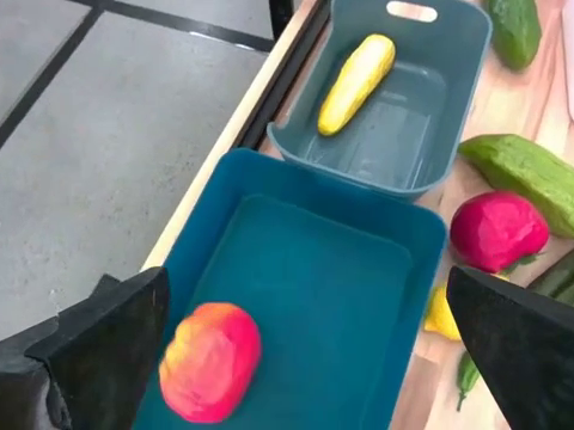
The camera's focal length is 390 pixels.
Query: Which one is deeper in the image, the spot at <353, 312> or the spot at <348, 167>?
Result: spot at <348, 167>
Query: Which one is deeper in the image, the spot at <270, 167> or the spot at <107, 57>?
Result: spot at <107, 57>
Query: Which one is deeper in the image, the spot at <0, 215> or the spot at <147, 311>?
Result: spot at <0, 215>
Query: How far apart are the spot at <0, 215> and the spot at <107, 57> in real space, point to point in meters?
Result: 0.760
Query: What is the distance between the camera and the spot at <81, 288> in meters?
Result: 1.209
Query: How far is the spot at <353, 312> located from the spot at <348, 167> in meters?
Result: 0.138
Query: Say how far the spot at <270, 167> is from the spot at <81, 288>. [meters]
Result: 1.124
